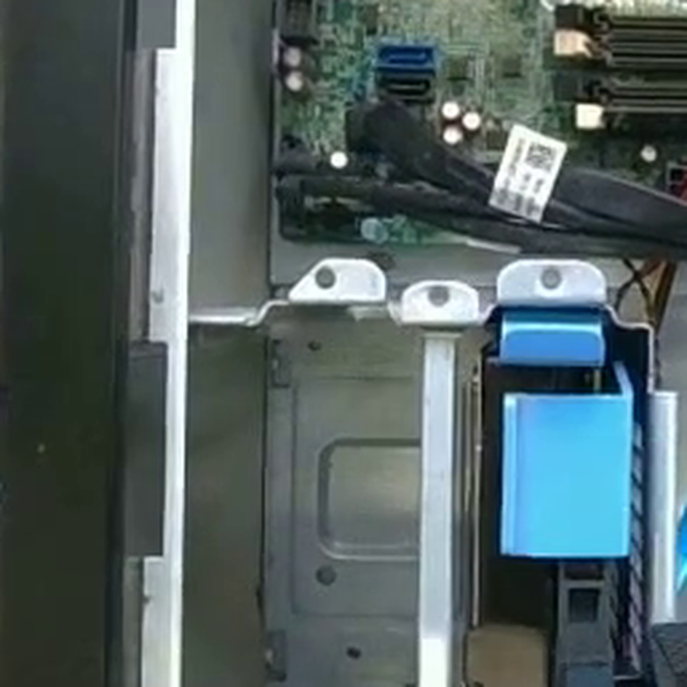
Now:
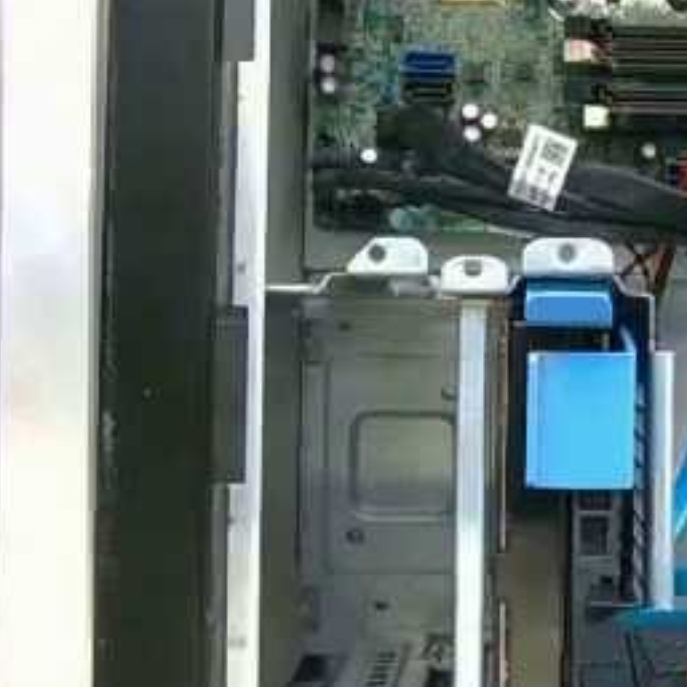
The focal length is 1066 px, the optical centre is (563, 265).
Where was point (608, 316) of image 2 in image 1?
[599, 352]
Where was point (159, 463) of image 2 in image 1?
[56, 533]
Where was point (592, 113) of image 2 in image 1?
[585, 113]
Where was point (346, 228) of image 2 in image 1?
[314, 239]
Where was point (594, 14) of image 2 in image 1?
[588, 3]
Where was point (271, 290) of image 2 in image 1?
[196, 321]
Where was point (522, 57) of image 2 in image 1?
[509, 51]
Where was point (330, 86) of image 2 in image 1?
[296, 83]
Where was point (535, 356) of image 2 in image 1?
[513, 399]
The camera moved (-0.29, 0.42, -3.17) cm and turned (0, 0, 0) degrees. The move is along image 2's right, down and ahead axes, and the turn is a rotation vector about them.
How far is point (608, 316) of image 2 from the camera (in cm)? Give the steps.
In image 1: (599, 352)
Lens distortion: small
With the camera's turn undone = (599, 352) rotated by (0, 0, 0) degrees = (599, 352)
Disparity in y = 352 - 316 = 36 px
Pixels from centre = 352 - 265 = 87 px
Depth = (focal length * move down - pixels from centre * move ahead) / disparity = (1066 * 0.42 - 87 * (-3.17)) / 36 = (447.72 - (-275.79)) / 36 = 723.51 / 36 = 20.1 cm
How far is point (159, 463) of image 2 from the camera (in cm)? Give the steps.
In image 1: (56, 533)
Lens distortion: small
With the camera's turn undone = (56, 533) rotated by (0, 0, 0) degrees = (56, 533)
Disparity in x = 56 - 159 = -103 px
Pixels from centre = 56 - 563 = -507 px
Depth = (focal length * move right - pixels from centre * move ahead) / disparity = (1066 * (-0.29) - (-507) * (-3.17)) / (-103) = (-309.14 - 1607.19) / (-103) = -1916.33 / (-103) = 18.6 cm
